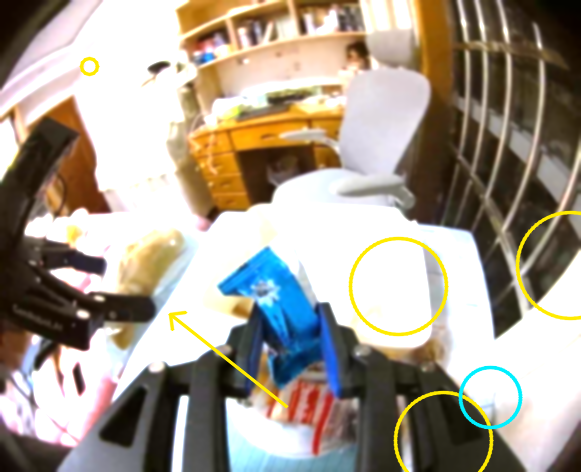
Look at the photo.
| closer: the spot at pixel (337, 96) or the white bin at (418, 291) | the white bin at (418, 291) |
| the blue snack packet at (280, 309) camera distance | 0.104 m |
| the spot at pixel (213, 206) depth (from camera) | 1.730 m |
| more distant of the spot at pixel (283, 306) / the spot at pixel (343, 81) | the spot at pixel (343, 81) |
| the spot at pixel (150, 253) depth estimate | 0.130 m |
